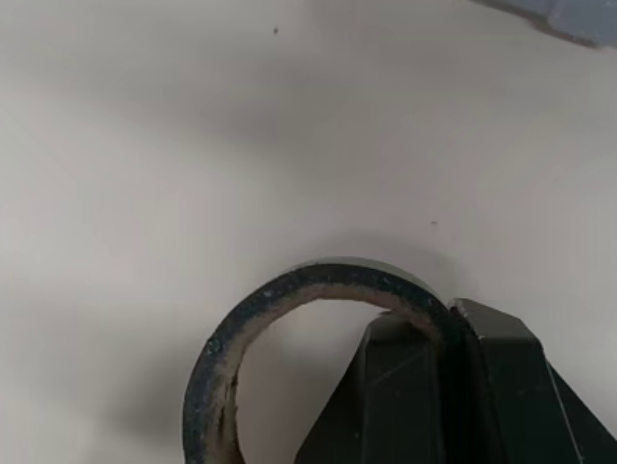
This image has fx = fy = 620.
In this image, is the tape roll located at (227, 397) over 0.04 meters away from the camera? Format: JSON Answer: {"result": true}
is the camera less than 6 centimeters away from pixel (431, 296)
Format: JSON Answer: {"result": false}
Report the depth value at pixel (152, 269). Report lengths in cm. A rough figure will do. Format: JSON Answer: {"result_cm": 11}
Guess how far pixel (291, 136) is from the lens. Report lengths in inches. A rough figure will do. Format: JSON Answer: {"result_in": 4}
